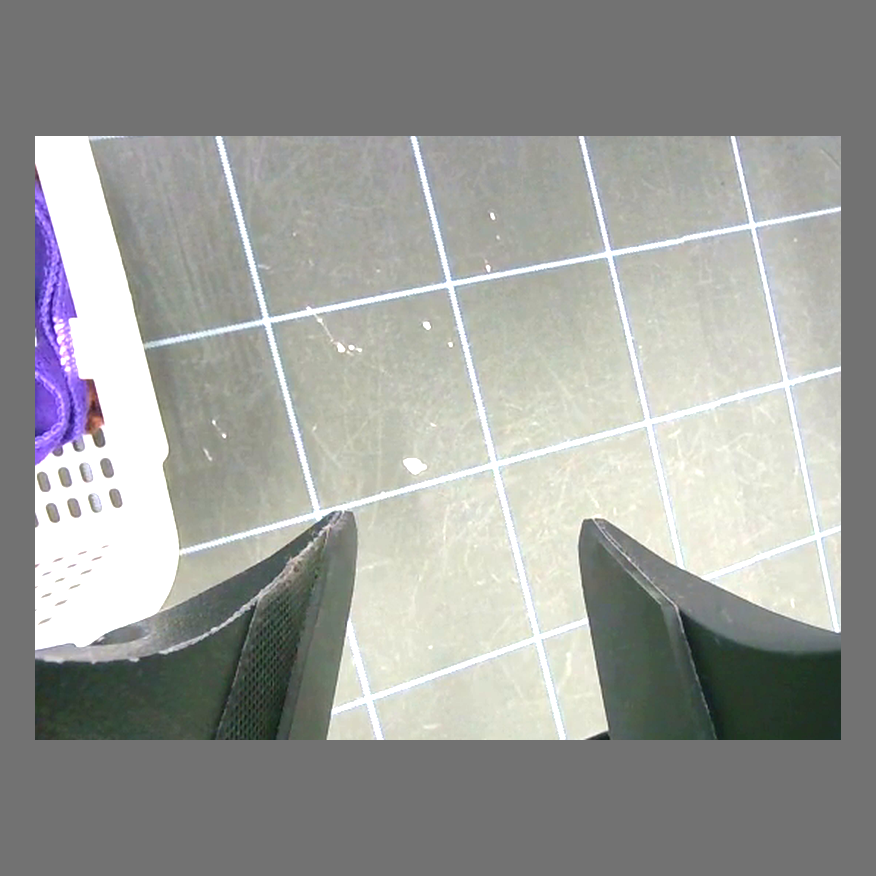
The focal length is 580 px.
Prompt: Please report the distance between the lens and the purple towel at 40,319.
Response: About 21.8 centimeters from the camera.

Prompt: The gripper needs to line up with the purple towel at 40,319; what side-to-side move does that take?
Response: I'd say 16.5 centimeters left.

